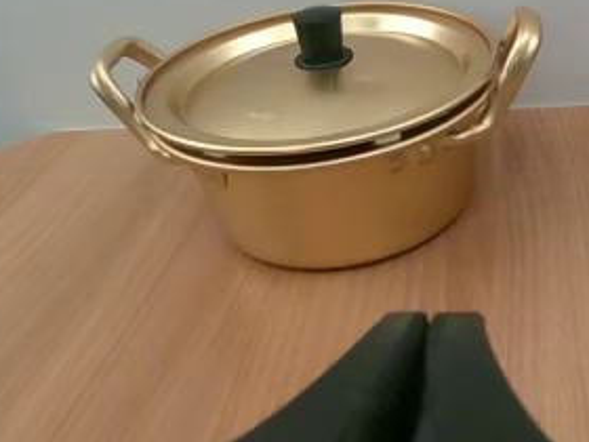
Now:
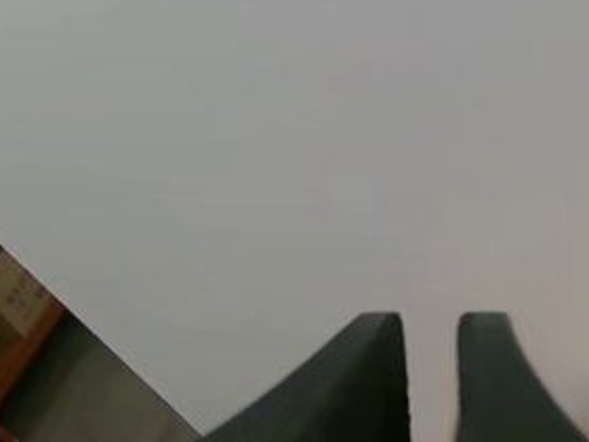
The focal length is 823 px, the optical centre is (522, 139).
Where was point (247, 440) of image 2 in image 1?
on the gripper
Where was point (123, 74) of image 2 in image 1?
out of view
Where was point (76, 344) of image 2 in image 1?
out of view
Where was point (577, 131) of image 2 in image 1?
out of view
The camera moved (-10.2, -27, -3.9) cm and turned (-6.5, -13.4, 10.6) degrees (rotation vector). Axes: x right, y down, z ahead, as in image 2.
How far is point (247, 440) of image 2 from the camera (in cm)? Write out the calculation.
Same point in image 1: it moves with the camera, so can't triangulate
Depth ~ 8.2 cm
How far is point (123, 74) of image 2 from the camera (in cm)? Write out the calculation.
Same point in image 1: out of view, so can't triangulate
Depth ~ 39.8 cm
